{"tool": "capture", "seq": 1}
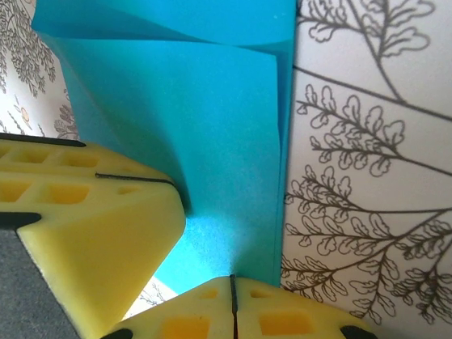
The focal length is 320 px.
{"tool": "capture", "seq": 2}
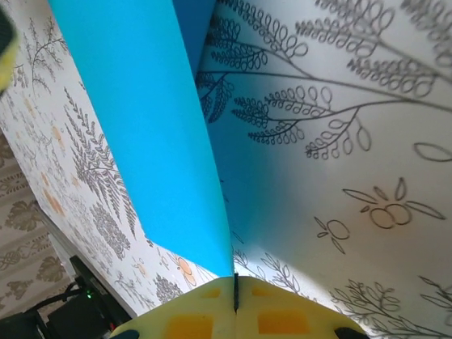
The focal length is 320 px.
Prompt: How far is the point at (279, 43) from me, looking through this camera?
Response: 0.068 meters

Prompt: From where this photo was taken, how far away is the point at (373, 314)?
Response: 0.081 meters

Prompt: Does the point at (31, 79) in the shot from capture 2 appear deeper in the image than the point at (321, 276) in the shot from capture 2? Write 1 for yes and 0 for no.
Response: 1

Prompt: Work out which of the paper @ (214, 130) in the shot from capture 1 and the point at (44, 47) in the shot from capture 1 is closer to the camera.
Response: the paper @ (214, 130) in the shot from capture 1

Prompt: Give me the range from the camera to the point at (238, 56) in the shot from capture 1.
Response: 0.061 meters

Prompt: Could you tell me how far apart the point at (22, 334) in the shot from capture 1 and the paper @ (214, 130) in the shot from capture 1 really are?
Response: 0.060 meters

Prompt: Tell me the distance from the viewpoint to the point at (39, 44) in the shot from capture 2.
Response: 0.184 meters

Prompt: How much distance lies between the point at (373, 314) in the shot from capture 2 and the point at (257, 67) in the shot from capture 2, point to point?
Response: 0.070 meters

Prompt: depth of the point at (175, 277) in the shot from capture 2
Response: 0.184 meters

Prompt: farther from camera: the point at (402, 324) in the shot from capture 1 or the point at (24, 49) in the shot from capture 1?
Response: the point at (24, 49) in the shot from capture 1

